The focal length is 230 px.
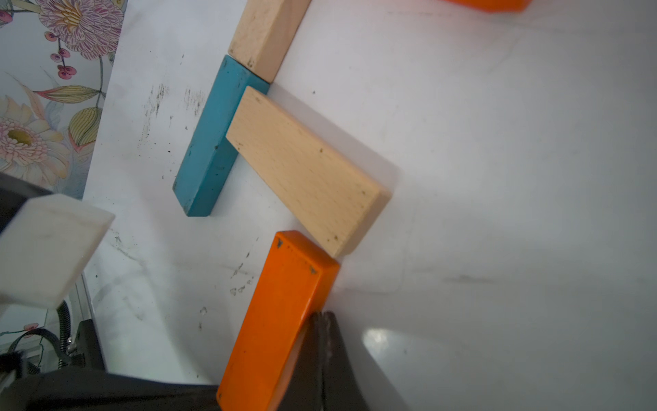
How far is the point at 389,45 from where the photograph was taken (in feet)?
0.289

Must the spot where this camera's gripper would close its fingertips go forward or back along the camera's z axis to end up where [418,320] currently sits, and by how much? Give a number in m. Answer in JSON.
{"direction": "back", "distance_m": 0.017}

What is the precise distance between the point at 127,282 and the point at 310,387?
246 millimetres

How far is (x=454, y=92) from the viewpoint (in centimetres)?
7.5

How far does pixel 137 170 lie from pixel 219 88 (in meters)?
0.161

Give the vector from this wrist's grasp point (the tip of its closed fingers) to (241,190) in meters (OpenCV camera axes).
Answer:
(-0.047, -0.054, 0.039)

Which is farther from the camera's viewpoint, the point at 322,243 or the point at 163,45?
the point at 163,45

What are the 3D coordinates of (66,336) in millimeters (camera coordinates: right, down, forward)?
(-330, 169, 297)

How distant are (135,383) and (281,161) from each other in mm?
116

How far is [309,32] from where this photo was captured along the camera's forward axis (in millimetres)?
113

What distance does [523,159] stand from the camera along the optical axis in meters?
0.064

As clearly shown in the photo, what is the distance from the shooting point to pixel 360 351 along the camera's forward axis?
0.291ft

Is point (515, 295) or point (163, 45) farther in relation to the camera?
point (163, 45)

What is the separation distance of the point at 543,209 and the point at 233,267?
13.7 centimetres

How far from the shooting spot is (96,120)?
0.359 metres

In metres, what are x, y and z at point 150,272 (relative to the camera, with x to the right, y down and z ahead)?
(-0.144, 0.059, 0.195)

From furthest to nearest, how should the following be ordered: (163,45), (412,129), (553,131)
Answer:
1. (163,45)
2. (412,129)
3. (553,131)

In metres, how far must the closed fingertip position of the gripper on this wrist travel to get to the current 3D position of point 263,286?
0.029

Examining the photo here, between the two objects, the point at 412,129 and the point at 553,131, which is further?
the point at 412,129

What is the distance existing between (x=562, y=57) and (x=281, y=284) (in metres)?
0.110

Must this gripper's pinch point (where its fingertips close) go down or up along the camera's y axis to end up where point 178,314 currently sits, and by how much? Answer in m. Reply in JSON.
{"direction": "down", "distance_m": 0.028}

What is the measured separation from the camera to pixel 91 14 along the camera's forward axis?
1.008 ft

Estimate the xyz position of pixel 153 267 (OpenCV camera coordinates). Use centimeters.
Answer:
(-14.0, 5.5, 19.2)

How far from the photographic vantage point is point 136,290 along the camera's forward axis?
209 mm

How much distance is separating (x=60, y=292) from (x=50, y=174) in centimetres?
45.0

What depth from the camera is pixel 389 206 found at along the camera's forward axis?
0.279ft

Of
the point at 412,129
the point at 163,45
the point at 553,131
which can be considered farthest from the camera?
the point at 163,45
